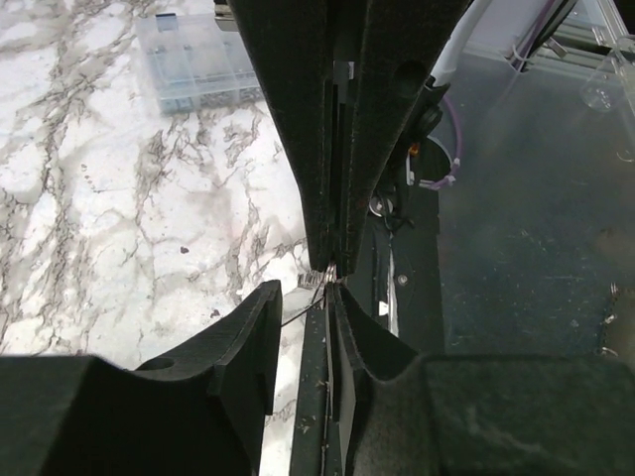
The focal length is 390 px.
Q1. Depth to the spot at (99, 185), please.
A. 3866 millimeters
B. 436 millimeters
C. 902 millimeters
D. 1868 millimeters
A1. B.

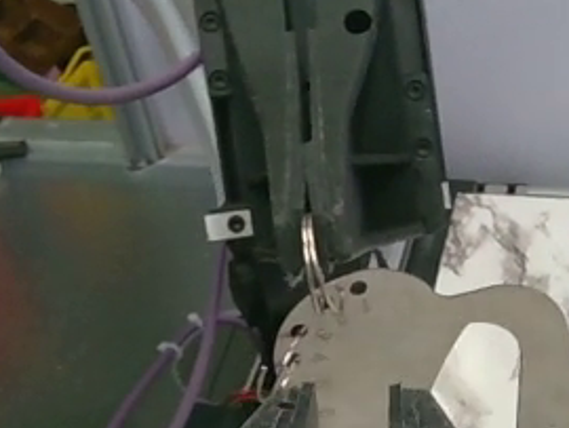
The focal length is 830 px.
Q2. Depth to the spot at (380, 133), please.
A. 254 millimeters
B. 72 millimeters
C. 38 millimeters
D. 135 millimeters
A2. A.

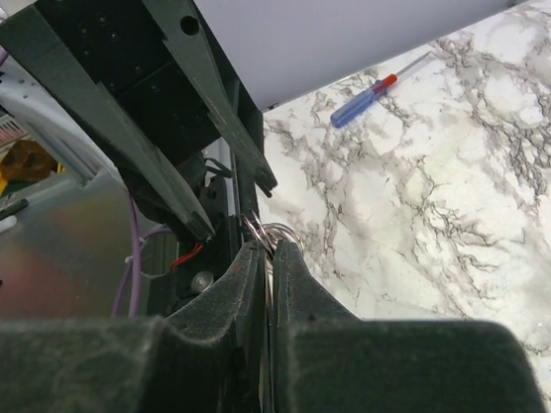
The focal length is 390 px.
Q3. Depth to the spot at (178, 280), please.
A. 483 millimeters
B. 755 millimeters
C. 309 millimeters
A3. A.

